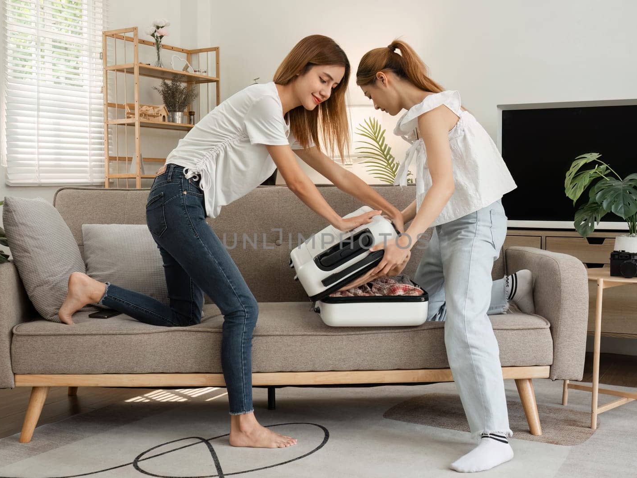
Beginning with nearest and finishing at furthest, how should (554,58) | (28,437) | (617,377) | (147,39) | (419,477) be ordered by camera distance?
(419,477) → (28,437) → (617,377) → (554,58) → (147,39)

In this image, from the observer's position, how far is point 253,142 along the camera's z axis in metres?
1.95

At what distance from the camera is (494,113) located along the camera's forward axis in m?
3.83

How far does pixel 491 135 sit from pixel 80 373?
269 cm

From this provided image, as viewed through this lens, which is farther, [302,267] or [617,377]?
[617,377]

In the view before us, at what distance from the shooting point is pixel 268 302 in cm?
252

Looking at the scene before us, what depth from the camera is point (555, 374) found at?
207 centimetres

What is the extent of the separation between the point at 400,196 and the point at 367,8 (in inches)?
85.2

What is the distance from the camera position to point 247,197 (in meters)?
2.60

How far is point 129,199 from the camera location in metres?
2.66

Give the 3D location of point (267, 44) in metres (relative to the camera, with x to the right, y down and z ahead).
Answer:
(-0.35, -1.34, 4.57)

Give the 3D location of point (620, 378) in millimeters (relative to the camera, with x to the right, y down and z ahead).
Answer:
(1407, 650, 3077)

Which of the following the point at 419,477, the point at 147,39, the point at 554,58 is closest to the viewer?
the point at 419,477

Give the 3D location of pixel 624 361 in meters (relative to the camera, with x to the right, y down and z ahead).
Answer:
(1.60, 0.64, 3.46)

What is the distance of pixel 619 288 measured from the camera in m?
3.28

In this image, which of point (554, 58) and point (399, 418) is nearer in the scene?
point (399, 418)

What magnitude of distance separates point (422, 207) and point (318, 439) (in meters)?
0.82

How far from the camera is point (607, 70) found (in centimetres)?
356

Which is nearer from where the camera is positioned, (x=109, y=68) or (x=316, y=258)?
(x=316, y=258)

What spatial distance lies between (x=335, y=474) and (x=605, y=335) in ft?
6.75

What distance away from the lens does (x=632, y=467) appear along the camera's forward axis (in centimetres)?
187

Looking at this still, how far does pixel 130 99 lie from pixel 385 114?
1.66 metres

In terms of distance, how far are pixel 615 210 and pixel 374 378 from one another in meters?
1.14
